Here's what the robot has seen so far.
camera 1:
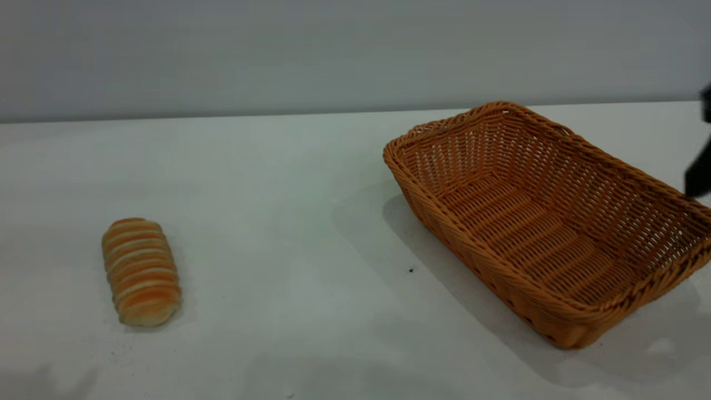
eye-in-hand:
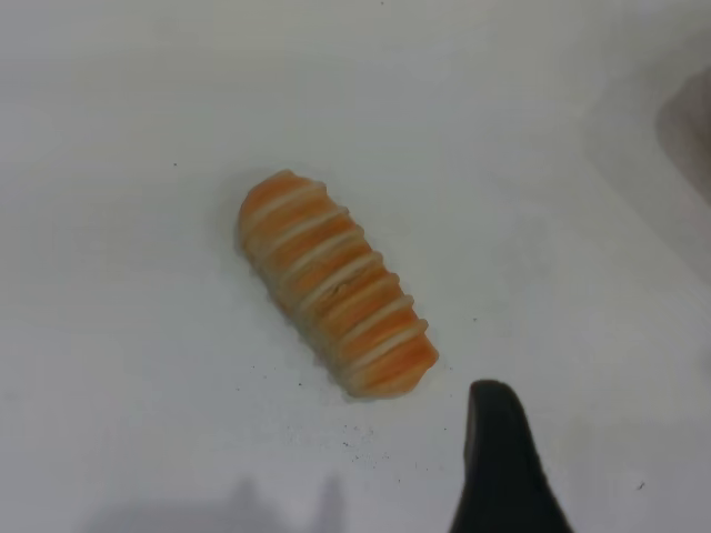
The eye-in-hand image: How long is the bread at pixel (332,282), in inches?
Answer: 4.7 inches
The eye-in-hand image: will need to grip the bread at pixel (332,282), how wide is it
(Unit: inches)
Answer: 2.1 inches
